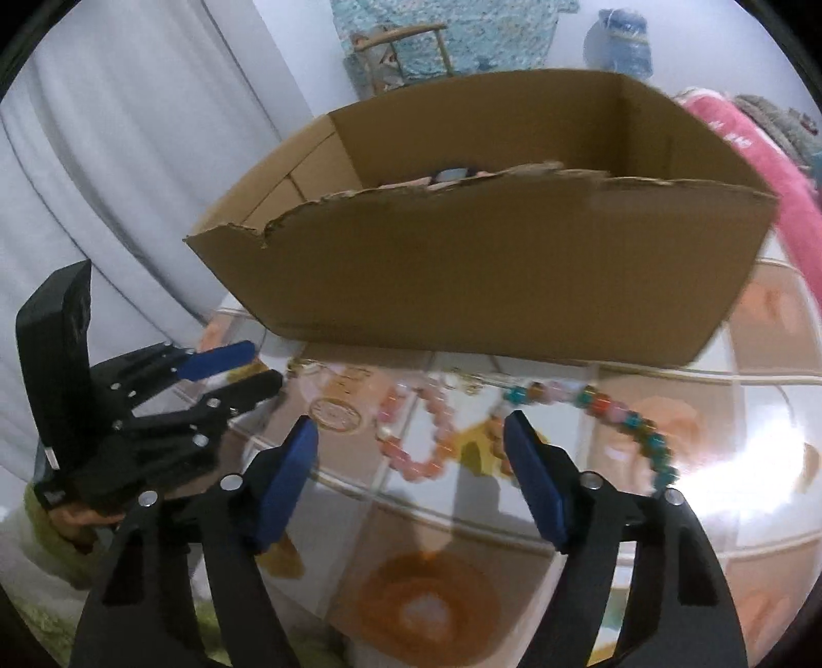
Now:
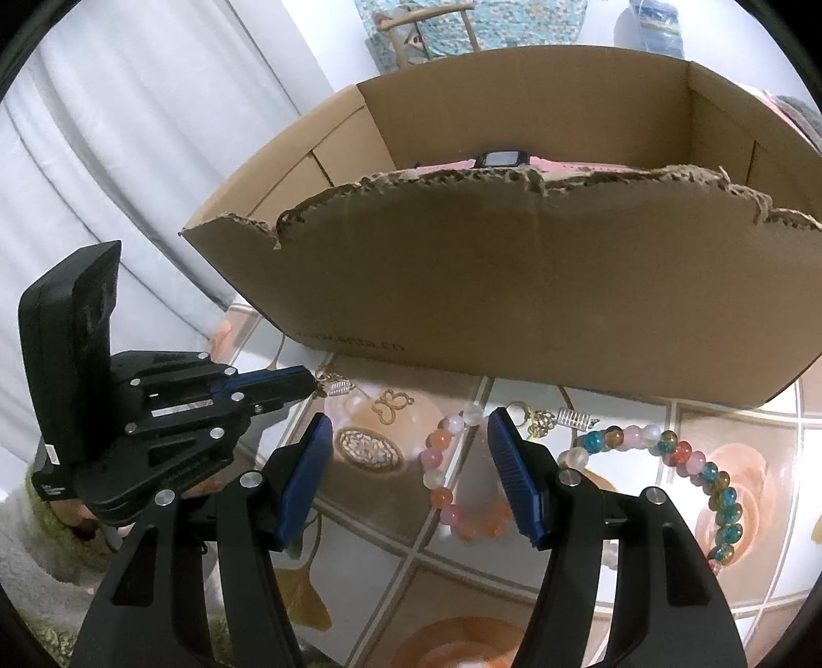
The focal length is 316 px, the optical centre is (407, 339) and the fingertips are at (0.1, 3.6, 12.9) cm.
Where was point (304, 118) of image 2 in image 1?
[283, 145]
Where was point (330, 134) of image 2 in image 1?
[304, 159]
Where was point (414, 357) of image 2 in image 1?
[371, 339]
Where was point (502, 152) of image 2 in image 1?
[454, 169]
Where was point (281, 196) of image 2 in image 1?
[265, 209]
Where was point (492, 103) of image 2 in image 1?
[445, 124]
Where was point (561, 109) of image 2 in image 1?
[506, 125]
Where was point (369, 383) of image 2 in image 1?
[335, 363]
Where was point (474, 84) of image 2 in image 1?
[429, 109]
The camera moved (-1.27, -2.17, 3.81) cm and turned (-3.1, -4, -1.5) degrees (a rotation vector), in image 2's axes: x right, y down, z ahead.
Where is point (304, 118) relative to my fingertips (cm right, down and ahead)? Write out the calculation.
Same point in image 1: (283, 145)
Lens distortion: too large to triangulate
Depth ≈ 18.0 cm
Right of the camera ≈ -7.4 cm
Down from the camera ≈ -16.0 cm
From the fingertips = (right, down, depth) - fingertips = (-7.4, -16.0, 18.0) - (0.1, 3.6, 12.9) = (-7.5, -19.6, 5.1) cm
Would closing now pinch that exact spot? no
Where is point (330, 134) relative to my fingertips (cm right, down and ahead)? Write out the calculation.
Same point in image 1: (304, 159)
Lens distortion: too large to triangulate
Depth ≈ 20.6 cm
Right of the camera ≈ -6.1 cm
Down from the camera ≈ -16.1 cm
From the fingertips = (right, down, depth) - fingertips = (-6.1, -16.1, 20.6) - (0.1, 3.6, 12.9) = (-6.2, -19.7, 7.7) cm
Would closing now pinch that exact spot? no
